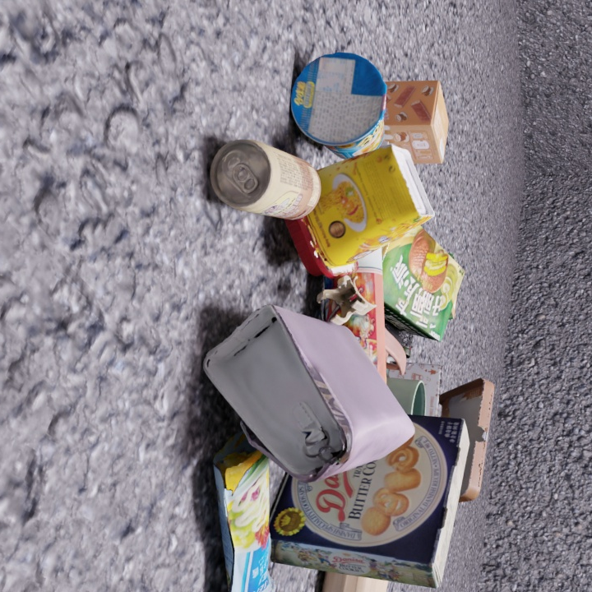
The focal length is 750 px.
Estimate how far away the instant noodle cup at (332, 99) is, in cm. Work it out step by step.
Opposite edges: (343, 53), (343, 158)
True span ≈ 11.4 cm
Span in pixels = 158 − 53 = 105 px
Distance from the camera = focal length × true span ÷ span in pixels = 750 × 11.4 ÷ 105 = 81.4 cm
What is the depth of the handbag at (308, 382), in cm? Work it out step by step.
Opposite edges: (253, 312), (355, 468)
True span ≈ 17.0 cm
Span in pixels = √((355 − 253)² + (468 − 312)²) = 186 px
Distance from the camera = focal length × true span ÷ span in pixels = 750 × 17.0 ÷ 186 = 68.5 cm
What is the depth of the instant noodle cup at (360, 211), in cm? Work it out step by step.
Opposite edges: (292, 239), (422, 183)
True span ≈ 14.1 cm
Span in pixels = √((422 − 292)² + (239 − 183)²) = 142 px
Distance from the camera = focal length × true span ÷ span in pixels = 750 × 14.1 ÷ 142 = 74.5 cm
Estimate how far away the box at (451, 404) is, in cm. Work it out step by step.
Opposite edges: (394, 366), (471, 501)
True span ≈ 22.4 cm
Span in pixels = √((471 − 394)² + (501 − 366)²) = 155 px
Distance from the camera = focal length × true span ÷ span in pixels = 750 × 22.4 ÷ 155 = 108.4 cm
